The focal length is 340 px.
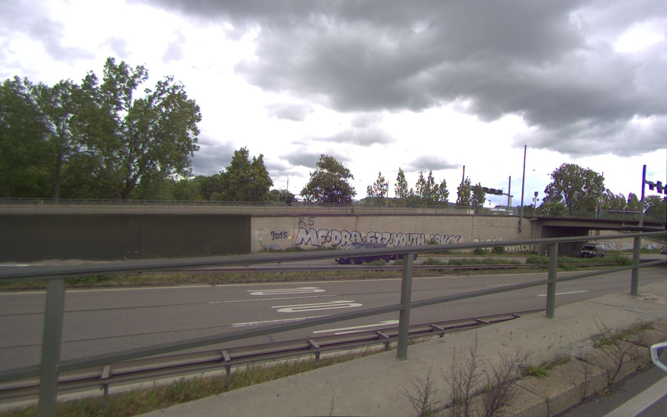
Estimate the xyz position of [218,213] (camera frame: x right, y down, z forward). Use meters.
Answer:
(-11.14, 0.19, 32.34)

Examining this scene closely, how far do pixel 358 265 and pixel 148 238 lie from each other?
1884 cm

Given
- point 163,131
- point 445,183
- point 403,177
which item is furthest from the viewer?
point 445,183

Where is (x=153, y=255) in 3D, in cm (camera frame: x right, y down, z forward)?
(-1390, 325, 2610)

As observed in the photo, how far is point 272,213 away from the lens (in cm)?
3517

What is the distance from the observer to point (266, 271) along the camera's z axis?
65.3 feet

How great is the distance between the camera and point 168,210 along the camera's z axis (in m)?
36.1

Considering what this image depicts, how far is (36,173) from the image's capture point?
39.2 meters

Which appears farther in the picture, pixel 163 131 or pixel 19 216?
pixel 163 131

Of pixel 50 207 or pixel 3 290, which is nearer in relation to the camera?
pixel 3 290

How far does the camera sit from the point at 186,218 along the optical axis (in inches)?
1220

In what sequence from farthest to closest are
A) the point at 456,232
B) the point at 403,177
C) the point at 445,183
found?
the point at 445,183, the point at 403,177, the point at 456,232

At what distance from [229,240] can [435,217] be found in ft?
94.6

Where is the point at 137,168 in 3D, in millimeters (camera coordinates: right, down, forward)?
(-26152, -5344, 44977)

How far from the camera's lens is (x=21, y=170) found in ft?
125

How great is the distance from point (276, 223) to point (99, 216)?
1517cm

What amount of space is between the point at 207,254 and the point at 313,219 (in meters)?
13.8

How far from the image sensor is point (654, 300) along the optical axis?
5290mm

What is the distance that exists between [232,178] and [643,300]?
41354 mm

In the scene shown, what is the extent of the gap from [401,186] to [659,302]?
54.0 m

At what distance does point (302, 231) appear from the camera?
3704 centimetres

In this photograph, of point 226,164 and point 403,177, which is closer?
point 226,164

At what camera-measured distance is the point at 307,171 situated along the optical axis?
5113cm
